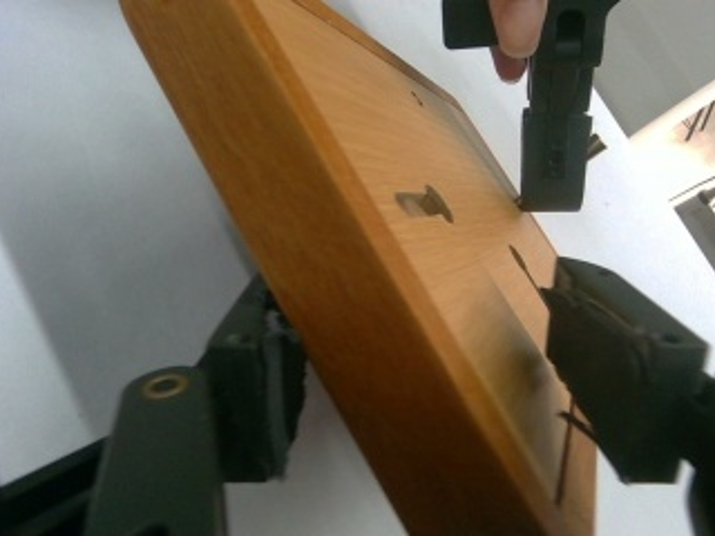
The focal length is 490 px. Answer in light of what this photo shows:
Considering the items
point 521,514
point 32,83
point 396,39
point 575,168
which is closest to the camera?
point 521,514

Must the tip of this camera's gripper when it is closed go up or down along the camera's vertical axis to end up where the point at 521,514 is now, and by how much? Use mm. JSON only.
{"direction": "down", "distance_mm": 24}

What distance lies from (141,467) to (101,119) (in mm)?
123

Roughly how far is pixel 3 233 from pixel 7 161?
2.0 cm

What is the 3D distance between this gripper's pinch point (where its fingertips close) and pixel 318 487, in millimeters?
62

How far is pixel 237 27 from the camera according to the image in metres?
0.07

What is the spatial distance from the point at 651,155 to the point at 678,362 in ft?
9.75

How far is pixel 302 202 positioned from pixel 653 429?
5.9cm

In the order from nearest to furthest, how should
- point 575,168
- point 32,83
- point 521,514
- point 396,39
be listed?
point 521,514, point 32,83, point 575,168, point 396,39

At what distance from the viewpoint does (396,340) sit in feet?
0.21

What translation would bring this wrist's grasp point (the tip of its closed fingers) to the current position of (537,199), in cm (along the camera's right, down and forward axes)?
(5.6, -3.4, 8.0)

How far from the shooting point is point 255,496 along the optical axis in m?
0.12

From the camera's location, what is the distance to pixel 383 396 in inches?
2.57

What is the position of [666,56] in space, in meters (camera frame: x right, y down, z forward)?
(0.931, -0.636, 1.389)

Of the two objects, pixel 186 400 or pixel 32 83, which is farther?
pixel 32 83

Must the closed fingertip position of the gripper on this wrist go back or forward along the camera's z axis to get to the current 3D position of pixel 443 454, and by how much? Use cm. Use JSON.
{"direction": "back", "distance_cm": 4.9}

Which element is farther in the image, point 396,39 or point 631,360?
point 396,39

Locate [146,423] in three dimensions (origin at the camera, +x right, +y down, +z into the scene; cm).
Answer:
(-2.4, 1.8, 5.8)

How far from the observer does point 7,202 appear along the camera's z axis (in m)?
0.12

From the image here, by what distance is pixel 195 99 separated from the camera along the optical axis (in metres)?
0.07

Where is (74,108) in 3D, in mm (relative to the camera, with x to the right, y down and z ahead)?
(-79, -45, 141)

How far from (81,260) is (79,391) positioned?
0.03m

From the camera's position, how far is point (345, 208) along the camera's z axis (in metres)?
0.06

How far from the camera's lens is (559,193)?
188mm

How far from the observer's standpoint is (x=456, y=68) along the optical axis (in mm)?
285

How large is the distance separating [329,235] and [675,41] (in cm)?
173.8

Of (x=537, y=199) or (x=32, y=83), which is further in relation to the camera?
(x=537, y=199)
